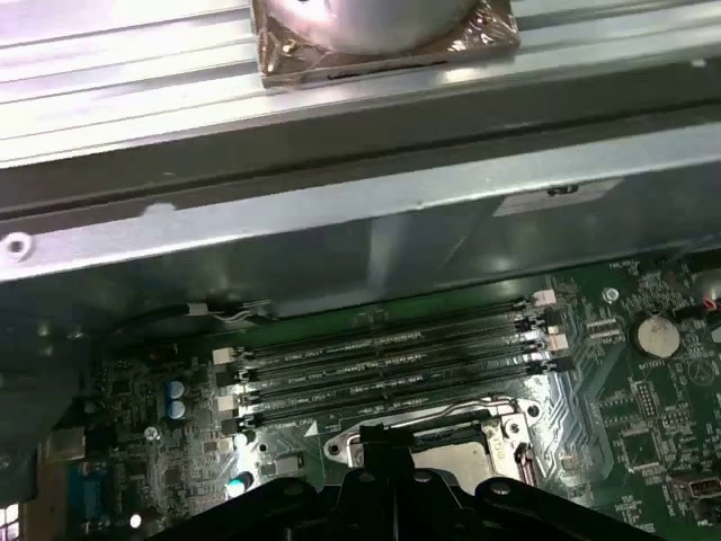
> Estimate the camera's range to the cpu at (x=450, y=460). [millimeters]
199 millimeters
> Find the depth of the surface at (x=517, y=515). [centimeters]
10.1 centimeters
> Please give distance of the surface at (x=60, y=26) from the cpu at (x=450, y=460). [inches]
13.0 inches
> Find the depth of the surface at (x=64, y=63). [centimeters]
26.4 centimeters
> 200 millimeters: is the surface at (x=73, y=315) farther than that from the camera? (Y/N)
N
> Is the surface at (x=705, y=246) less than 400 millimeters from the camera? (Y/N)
Y
